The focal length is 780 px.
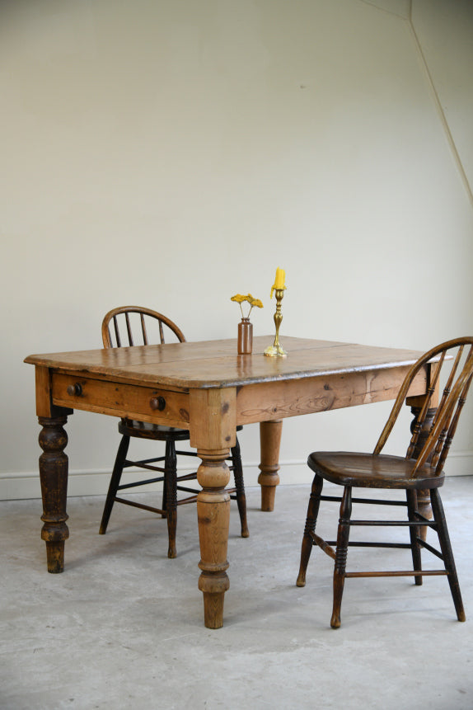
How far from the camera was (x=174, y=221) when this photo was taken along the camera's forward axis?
12.9 ft

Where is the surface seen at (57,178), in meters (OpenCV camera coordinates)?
(-0.87, -0.85, 3.75)

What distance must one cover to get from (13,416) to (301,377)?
1882mm

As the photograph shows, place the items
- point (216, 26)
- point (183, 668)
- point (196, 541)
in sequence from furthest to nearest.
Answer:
1. point (216, 26)
2. point (196, 541)
3. point (183, 668)

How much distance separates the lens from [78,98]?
12.3ft

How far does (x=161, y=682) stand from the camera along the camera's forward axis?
2016 millimetres

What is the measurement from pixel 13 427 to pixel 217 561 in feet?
5.94

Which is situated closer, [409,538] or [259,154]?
[409,538]

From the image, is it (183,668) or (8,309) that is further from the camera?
(8,309)

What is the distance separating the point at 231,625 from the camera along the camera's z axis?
2.38 meters

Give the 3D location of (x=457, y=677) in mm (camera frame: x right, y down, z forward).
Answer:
(589, 858, 2064)

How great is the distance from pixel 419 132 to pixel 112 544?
2750 millimetres

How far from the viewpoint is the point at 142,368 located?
2.47 metres

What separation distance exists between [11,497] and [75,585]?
1.23 meters

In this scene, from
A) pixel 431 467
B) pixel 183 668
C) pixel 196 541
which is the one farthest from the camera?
pixel 196 541

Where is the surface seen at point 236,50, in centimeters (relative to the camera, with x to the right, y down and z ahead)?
(0, -156, 397)

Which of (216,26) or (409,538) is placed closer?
(409,538)

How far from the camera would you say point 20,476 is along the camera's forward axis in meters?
3.81

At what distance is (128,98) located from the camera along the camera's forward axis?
3.82 m

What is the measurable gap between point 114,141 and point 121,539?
1.92 m

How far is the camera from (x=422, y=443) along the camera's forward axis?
9.61ft

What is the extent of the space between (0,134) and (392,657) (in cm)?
286

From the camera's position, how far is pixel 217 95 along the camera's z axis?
3963 mm
